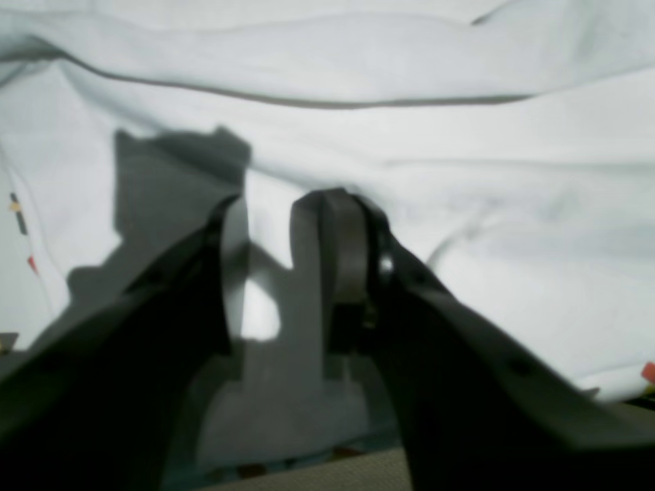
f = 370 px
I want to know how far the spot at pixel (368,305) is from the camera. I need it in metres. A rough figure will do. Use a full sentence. The spot at pixel (368,305) appears at a camera distance of 0.09 m.
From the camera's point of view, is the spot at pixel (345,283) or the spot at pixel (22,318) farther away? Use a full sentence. Of the spot at pixel (22,318) and the spot at pixel (345,283), the camera is farther from the spot at pixel (22,318).
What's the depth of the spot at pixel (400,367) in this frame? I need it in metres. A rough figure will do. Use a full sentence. Along the camera's viewing axis, the spot at pixel (400,367) is 0.09 m out.
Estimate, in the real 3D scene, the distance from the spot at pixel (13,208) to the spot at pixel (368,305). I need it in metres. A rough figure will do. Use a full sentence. From the spot at pixel (13,208) to the spot at pixel (368,305) it is 0.11 m.
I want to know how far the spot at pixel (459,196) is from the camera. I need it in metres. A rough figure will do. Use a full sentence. From the lens, the spot at pixel (459,196) is about 0.12 m away.
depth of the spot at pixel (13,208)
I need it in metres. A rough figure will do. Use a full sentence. Looking through the camera, the spot at pixel (13,208) is about 0.11 m away.
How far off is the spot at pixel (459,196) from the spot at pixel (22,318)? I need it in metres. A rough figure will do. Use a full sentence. The distance of the spot at pixel (22,318) from the spot at pixel (459,196) is about 0.14 m.
